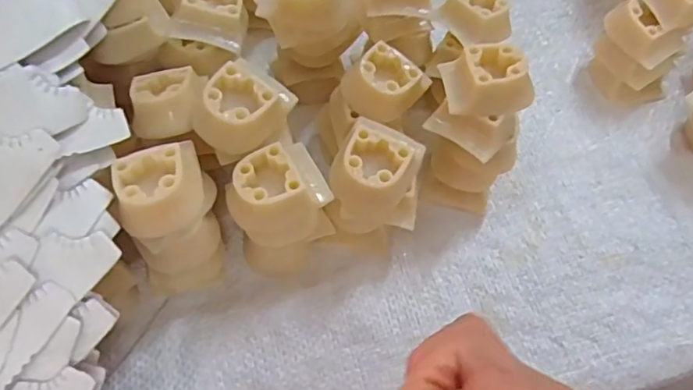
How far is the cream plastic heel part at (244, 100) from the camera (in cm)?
26.9
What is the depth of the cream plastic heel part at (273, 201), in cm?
28.2
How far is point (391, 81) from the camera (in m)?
0.285
